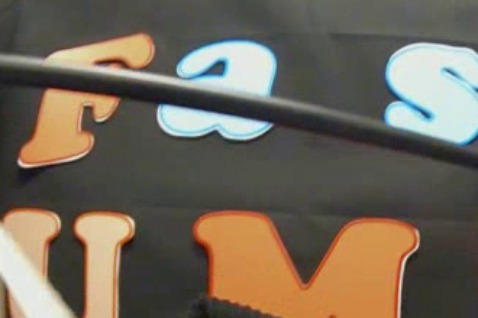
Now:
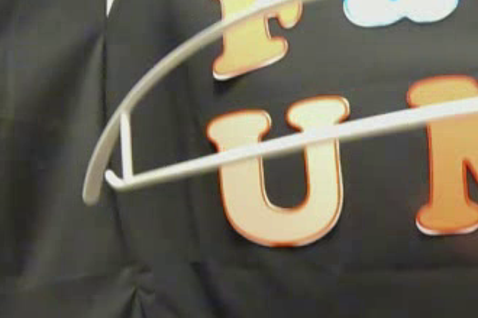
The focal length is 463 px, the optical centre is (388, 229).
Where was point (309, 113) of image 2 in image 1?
[95, 228]
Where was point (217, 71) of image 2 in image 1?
[23, 158]
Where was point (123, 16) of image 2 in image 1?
out of view
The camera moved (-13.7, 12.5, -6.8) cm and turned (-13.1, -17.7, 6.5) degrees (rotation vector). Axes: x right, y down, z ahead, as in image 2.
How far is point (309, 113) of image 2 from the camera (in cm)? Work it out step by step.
In image 1: (95, 228)
Lens distortion: too large to triangulate
Depth by eye ≈ 90.9 cm
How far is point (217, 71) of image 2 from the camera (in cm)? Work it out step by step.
In image 1: (23, 158)
Lens distortion: too large to triangulate
Depth by eye ≈ 94.9 cm
